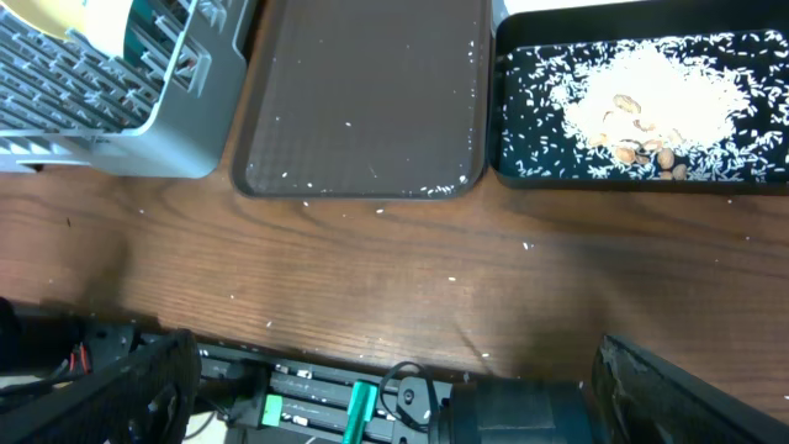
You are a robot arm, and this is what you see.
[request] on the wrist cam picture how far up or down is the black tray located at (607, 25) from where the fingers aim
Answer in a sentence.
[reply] In the tool frame, the black tray located at (607, 25)'s up/down displacement from the approach line is 0.084 meters up.
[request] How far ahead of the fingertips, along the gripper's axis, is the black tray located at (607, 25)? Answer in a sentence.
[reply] Depth-wise, along the approach, the black tray located at (607, 25) lies in front of the fingers by 0.371 meters.
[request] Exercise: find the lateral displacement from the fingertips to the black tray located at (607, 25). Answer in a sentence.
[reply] The lateral move that lines the hand up with the black tray located at (607, 25) is 0.213 meters to the right.
